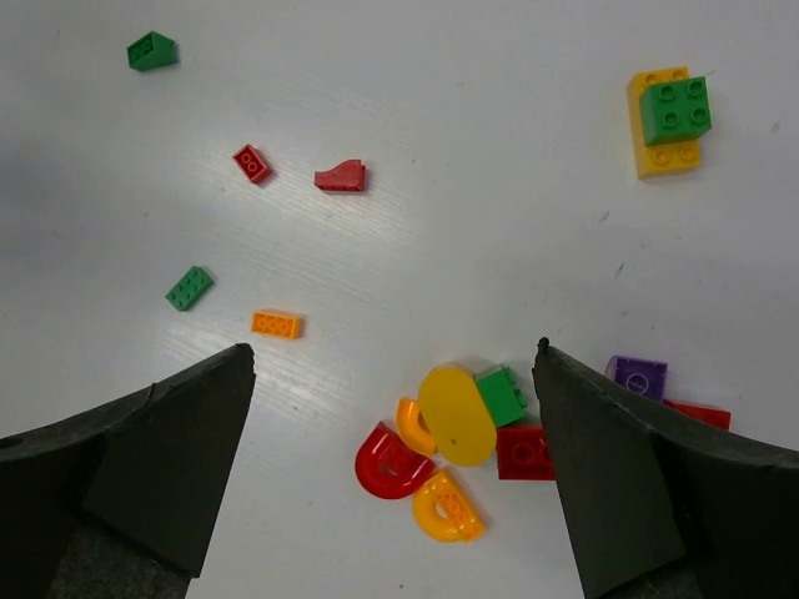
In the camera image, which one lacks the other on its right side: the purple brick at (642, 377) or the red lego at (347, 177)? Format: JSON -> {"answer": "the purple brick"}
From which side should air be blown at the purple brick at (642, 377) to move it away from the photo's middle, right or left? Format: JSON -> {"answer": "left"}
